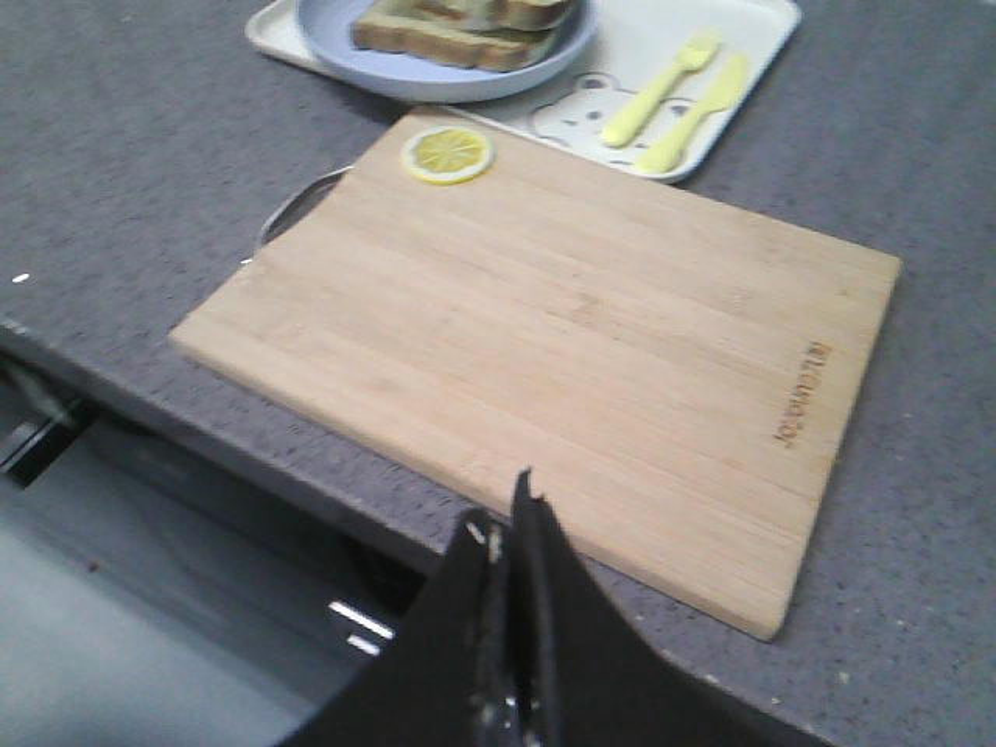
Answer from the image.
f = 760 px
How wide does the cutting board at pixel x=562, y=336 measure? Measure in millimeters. 325 mm
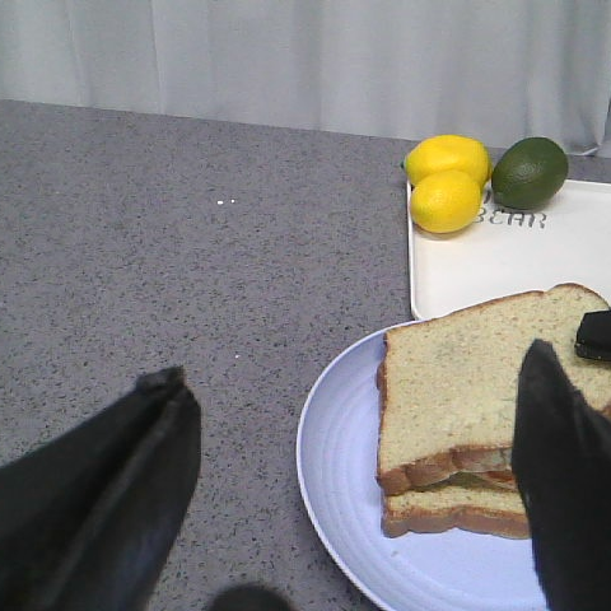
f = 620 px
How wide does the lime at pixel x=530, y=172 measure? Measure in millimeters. 72 mm
